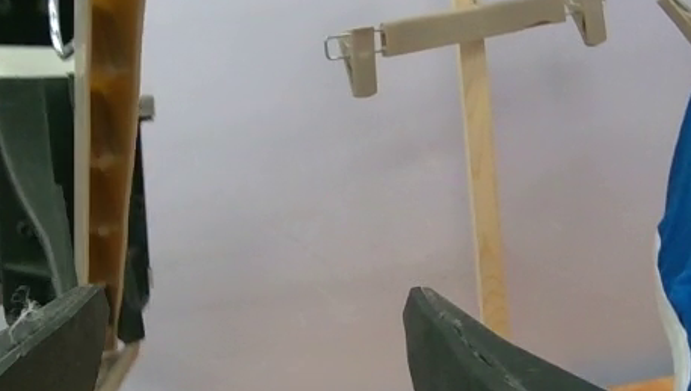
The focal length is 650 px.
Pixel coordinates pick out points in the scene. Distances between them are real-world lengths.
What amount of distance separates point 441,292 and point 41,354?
28.58 inches

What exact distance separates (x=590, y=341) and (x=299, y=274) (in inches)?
15.09

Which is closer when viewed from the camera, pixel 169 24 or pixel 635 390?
pixel 169 24

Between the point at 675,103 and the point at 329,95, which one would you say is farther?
the point at 675,103

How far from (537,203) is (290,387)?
376mm

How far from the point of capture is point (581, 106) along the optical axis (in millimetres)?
776

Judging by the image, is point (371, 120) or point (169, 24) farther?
point (371, 120)

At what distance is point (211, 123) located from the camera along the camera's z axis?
2.365 ft

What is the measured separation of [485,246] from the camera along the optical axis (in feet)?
2.110

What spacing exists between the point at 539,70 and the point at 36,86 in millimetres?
617

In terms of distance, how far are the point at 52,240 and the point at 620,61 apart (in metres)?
0.710

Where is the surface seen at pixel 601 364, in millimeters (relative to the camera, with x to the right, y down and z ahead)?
(325, 218, 857)

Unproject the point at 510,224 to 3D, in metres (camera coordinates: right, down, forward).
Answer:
(0.195, 0.035, 0.797)

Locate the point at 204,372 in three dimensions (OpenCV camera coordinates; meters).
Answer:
(-0.178, 0.221, 0.790)

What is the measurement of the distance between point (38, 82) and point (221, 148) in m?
0.476

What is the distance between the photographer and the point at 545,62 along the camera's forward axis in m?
0.757

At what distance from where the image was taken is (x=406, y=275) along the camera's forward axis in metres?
0.797

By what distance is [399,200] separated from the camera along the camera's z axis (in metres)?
0.771

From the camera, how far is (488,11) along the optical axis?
1.864ft

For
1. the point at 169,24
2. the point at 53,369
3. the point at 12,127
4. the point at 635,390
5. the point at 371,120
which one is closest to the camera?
the point at 53,369

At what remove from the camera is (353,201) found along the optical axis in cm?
76.4

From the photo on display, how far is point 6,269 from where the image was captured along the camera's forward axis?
24.1 centimetres

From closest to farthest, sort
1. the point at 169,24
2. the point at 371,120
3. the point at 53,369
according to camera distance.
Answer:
1. the point at 53,369
2. the point at 169,24
3. the point at 371,120
